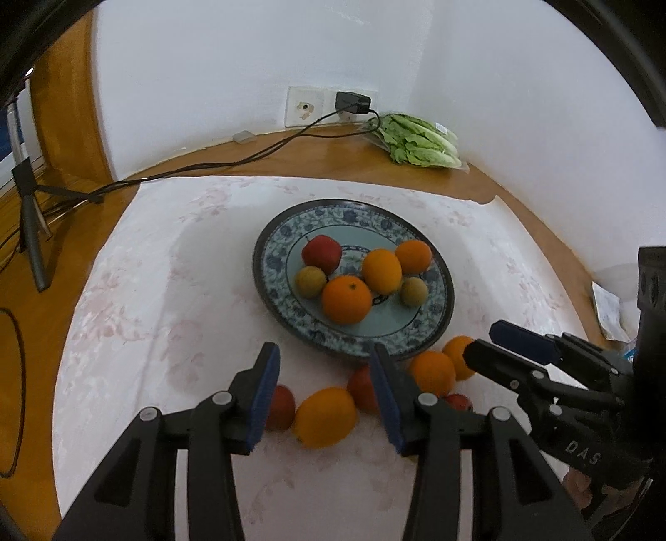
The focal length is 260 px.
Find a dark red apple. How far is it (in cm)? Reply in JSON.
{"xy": [322, 252], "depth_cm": 19.2}
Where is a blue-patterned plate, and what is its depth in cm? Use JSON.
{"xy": [364, 228], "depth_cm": 25.7}
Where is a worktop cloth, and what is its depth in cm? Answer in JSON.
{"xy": [170, 314], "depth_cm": 16.9}
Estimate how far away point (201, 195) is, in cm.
26.4
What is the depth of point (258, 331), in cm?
17.6
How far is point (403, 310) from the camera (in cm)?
20.2
